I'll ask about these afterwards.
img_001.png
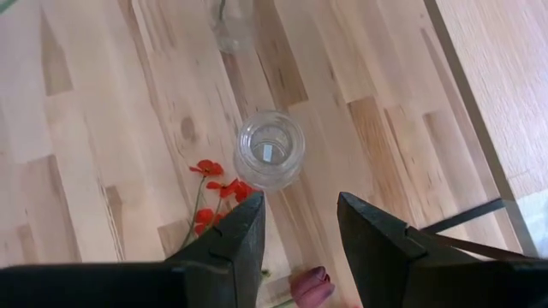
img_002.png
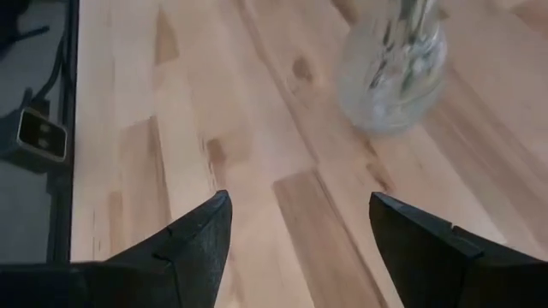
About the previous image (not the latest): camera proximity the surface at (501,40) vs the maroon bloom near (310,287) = The surface at (501,40).
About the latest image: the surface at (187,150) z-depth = 26 cm.
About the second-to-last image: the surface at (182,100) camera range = 34 cm.
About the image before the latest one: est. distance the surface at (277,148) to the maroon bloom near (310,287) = 17 cm.
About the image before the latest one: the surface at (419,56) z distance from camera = 37 cm.
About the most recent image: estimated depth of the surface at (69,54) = 37 cm.
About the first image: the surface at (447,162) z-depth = 35 cm.
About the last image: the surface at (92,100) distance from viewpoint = 32 cm.
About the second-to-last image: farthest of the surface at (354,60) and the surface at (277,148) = The surface at (354,60).
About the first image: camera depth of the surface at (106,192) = 32 cm.
